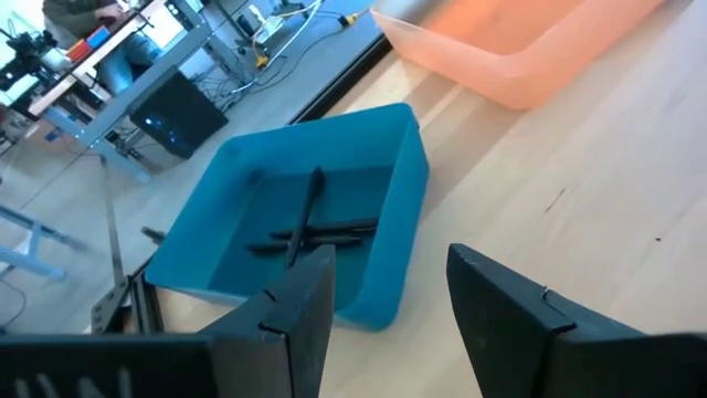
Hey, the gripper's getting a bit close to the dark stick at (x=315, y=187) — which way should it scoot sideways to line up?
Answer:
left
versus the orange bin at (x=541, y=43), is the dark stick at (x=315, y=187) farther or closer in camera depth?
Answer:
farther
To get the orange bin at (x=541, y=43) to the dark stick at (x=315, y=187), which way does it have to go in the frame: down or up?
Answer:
down
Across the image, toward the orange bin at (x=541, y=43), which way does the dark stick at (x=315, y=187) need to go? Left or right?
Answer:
right
